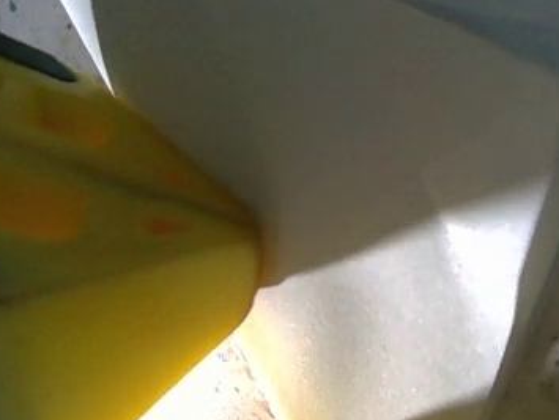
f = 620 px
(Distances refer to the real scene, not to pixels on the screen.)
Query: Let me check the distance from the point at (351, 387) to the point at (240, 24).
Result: Approximately 5.0 centimetres.
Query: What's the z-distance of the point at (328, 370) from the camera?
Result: Approximately 8.6 centimetres.
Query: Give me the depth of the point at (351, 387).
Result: Approximately 8.4 centimetres.
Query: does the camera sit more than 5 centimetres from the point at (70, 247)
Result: Yes.
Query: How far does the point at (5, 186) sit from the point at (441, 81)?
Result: Approximately 4.7 centimetres.
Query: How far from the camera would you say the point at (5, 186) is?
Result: Approximately 6.9 centimetres.
